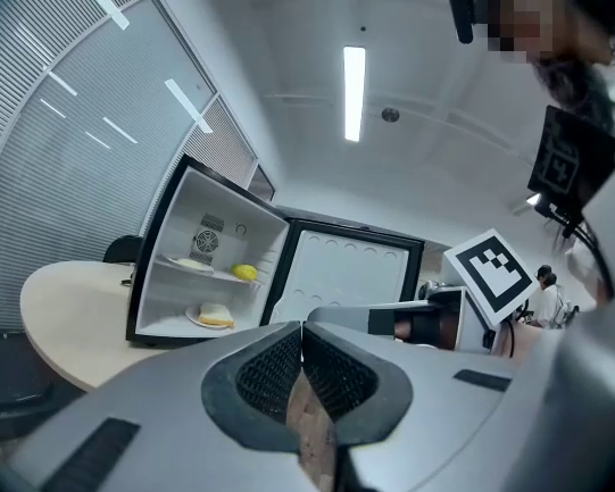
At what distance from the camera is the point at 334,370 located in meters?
0.078

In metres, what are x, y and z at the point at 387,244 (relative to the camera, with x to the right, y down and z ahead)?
(0.231, -0.001, 0.477)

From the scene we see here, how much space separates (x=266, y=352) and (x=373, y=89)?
124.49 inches

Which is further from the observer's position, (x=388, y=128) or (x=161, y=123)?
(x=388, y=128)

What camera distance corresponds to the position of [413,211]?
279.6 cm

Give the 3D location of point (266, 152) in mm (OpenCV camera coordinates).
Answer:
(-632, -1456, 2410)

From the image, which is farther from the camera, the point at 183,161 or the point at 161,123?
the point at 161,123

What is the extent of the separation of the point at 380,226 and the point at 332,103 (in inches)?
85.46

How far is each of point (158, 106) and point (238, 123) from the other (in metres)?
0.969

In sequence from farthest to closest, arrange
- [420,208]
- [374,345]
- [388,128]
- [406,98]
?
[420,208] → [388,128] → [406,98] → [374,345]

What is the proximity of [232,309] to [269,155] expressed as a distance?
257.9cm

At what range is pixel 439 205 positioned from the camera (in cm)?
271.5

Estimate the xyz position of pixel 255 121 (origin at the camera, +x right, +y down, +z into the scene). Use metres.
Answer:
(-0.682, -1.658, 1.883)

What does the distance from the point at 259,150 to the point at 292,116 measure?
1.043 metres

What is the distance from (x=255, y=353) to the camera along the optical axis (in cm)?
7.0

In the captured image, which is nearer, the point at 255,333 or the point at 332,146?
the point at 255,333

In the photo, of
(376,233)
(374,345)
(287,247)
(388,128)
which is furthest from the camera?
(388,128)

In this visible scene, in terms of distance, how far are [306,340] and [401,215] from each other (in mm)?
3255

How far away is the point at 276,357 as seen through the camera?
0.266 feet

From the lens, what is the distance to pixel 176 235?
487 millimetres

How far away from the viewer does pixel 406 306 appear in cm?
11.0

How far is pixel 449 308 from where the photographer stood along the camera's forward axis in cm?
9.8

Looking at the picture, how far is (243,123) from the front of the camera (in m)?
1.716
